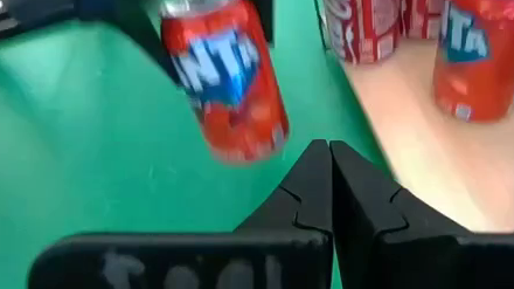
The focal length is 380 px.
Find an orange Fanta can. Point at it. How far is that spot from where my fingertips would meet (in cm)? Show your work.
Where the fingertips would meet: pixel (329, 156), depth ~ 10.9 cm
Orange Fanta can: pixel (223, 73), depth ~ 23.3 cm
Forward = object depth - fingertip depth = 23.3 - 10.9 = 12.4 cm
Right of the fingertips ~ -5.3 cm
Down from the fingertips ~ -3.0 cm
Straight-line distance = sqrt(forward**2 + right**2 + down**2) = sqrt(12.4**2 + (-5.3)**2 + (-3.0)**2) = 13.8 cm
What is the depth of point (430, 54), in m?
0.35
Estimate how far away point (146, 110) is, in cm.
43.6
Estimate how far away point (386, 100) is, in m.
0.33
